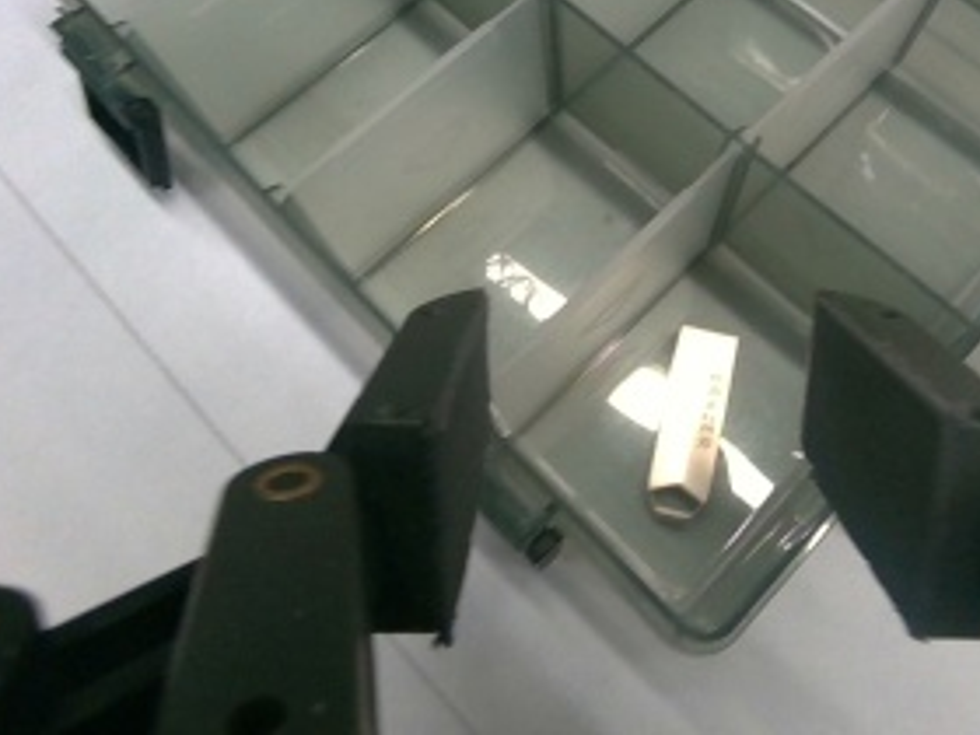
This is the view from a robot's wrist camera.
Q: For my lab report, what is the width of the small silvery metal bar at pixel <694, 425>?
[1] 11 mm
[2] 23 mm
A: [1]
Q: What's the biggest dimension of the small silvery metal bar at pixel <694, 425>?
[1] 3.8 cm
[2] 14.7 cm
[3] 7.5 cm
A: [1]
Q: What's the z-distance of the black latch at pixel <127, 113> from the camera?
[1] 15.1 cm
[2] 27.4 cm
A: [1]
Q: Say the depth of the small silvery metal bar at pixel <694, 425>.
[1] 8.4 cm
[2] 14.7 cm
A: [2]
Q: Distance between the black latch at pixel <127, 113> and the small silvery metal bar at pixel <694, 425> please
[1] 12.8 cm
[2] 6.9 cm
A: [1]
